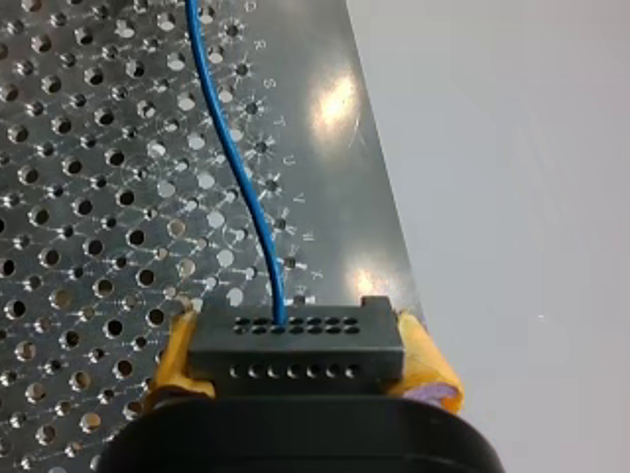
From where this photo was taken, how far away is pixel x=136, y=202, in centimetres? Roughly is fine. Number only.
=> 28
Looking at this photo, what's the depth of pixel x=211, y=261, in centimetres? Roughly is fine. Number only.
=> 29
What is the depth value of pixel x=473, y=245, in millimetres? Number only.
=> 330
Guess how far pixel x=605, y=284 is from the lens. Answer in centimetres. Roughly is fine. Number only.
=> 35
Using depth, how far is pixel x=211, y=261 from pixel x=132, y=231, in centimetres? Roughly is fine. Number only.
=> 4
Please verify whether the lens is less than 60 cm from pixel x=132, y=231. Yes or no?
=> Yes.
